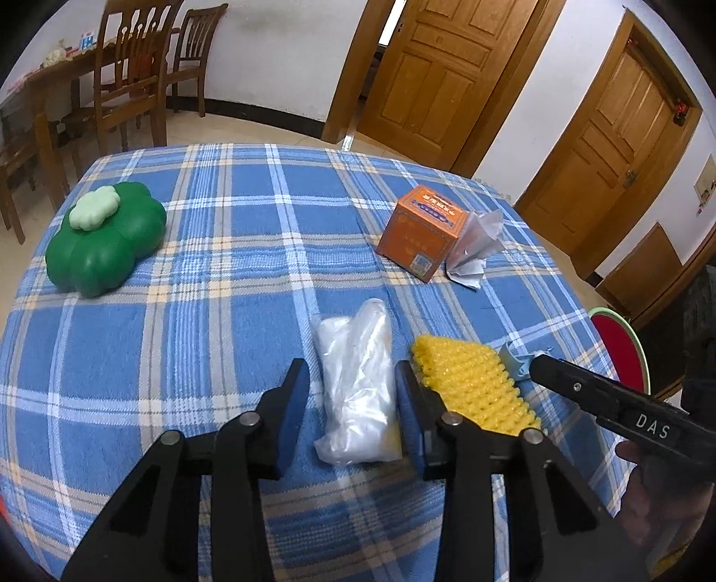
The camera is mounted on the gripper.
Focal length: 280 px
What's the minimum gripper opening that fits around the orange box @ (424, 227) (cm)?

4.3 cm

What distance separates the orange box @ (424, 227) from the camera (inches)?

6.5 in

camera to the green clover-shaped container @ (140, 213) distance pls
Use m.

0.125 m

